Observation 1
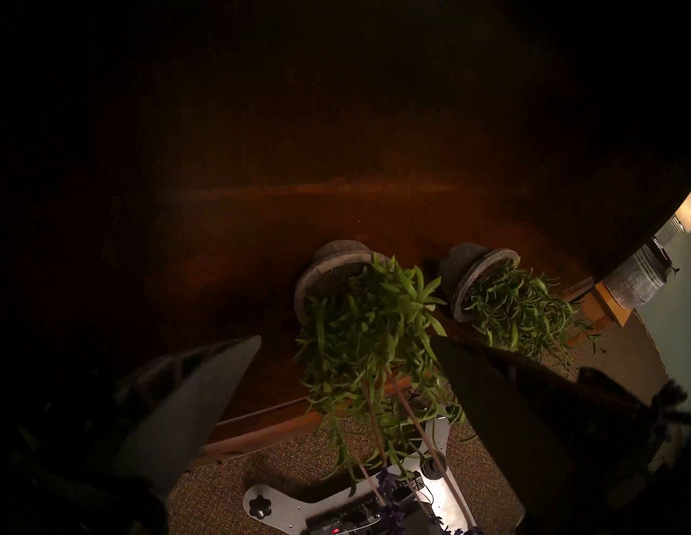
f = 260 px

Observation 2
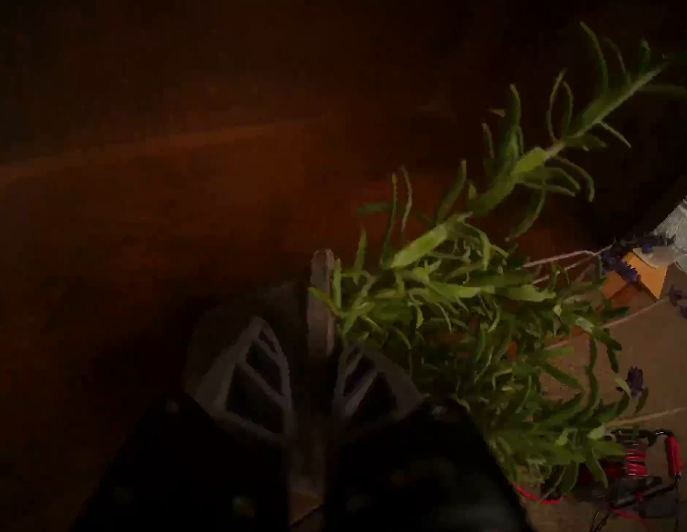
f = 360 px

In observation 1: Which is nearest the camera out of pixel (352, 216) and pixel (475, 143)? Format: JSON {"result": "pixel (352, 216)"}
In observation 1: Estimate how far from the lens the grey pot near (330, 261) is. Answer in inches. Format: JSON {"result_in": 8.0}
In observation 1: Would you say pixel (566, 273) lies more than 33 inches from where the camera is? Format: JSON {"result": false}
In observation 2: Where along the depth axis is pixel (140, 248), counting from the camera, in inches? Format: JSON {"result_in": 8.2}
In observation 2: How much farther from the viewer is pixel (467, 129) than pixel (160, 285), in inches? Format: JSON {"result_in": 11.0}
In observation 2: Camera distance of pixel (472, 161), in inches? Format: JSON {"result_in": 16.8}
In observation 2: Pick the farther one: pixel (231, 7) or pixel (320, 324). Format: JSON {"result": "pixel (231, 7)"}
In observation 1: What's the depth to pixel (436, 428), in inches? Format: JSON {"result_in": 34.3}
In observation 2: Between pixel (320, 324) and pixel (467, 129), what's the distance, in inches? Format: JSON {"result_in": 17.9}
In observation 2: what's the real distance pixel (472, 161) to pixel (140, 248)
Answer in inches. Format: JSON {"result_in": 14.8}
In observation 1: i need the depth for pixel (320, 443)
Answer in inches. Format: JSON {"result_in": 32.6}
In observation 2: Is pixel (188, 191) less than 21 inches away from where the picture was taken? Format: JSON {"result": true}
